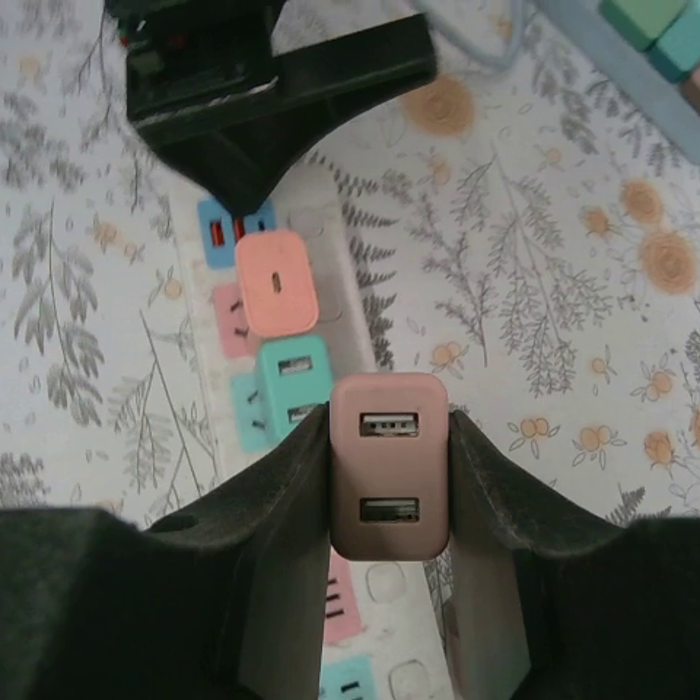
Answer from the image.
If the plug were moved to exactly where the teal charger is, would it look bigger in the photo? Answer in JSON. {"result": "no"}
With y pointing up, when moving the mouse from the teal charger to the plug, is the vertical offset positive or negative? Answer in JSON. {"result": "negative"}
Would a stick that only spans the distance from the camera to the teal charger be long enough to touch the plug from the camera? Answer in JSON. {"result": "yes"}
